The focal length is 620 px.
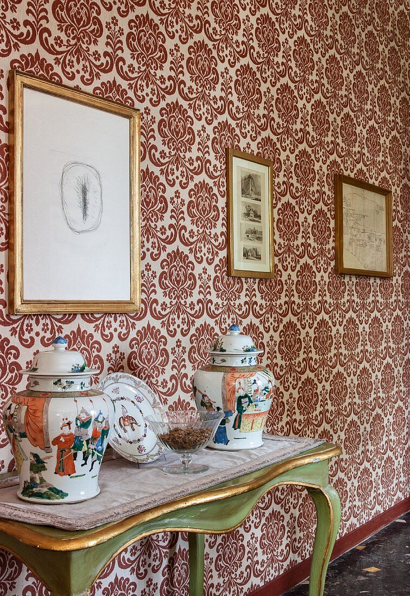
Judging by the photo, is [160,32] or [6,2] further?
[160,32]

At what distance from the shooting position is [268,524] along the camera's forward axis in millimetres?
2730

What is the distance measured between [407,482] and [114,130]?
123 inches

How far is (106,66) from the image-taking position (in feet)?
6.65

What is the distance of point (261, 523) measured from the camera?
2688 millimetres

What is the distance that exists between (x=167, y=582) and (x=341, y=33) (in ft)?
9.44

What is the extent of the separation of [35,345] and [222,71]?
1413mm

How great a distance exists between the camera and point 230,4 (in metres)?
2.60

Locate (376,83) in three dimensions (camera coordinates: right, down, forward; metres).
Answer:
(1.04, -1.30, 3.77)

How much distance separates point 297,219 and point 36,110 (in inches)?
60.6

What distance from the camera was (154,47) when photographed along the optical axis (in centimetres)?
221

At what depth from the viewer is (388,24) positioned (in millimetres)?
3914

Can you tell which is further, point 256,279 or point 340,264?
point 340,264

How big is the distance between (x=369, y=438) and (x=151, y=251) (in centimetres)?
206

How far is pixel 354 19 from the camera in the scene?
139 inches

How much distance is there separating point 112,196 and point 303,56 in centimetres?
158

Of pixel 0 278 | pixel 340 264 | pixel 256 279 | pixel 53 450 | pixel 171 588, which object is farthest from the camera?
pixel 340 264

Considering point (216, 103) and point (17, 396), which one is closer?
point (17, 396)

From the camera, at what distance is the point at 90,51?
1.98 m

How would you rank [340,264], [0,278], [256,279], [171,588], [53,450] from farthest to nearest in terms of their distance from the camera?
[340,264] > [256,279] > [171,588] > [0,278] > [53,450]

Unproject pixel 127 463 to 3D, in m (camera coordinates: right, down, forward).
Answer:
(-0.23, 0.48, 1.80)

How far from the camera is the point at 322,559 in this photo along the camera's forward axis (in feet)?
7.45

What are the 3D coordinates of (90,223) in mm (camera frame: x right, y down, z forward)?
(-360, -235, 1958)
